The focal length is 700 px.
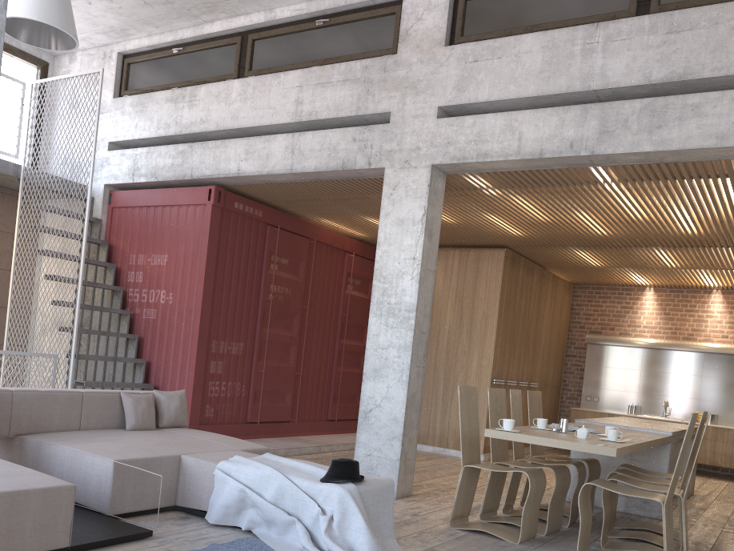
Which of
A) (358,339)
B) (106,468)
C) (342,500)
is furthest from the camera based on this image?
(358,339)

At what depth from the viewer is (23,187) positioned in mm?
9527

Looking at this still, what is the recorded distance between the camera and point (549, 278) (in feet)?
41.1

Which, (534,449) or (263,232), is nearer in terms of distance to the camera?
(534,449)

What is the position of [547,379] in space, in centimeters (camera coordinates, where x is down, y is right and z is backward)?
(190, 334, -1277)

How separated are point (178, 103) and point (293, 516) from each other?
6.04 meters

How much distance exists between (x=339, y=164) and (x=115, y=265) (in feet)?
11.7

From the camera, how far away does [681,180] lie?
21.6 ft

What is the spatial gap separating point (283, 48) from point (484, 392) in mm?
5457

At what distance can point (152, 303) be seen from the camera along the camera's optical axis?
8.93 meters

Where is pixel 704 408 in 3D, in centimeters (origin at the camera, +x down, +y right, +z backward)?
(229, 588, -1196)

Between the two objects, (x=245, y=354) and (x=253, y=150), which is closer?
(x=253, y=150)

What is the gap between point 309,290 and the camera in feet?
33.8

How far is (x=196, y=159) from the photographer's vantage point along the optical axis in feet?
28.5

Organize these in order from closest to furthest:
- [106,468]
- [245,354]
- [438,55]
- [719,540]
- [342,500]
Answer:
[342,500]
[106,468]
[719,540]
[438,55]
[245,354]

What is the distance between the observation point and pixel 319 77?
7.87 metres

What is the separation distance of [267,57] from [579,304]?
8165mm

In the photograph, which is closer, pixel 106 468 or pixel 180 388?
pixel 106 468

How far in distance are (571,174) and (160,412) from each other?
4452mm

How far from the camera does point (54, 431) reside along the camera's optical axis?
562 cm

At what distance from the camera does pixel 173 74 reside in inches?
365

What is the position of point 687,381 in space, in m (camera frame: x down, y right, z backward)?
(1.86, 5.66, -12.18)

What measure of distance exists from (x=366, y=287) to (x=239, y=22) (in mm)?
4522
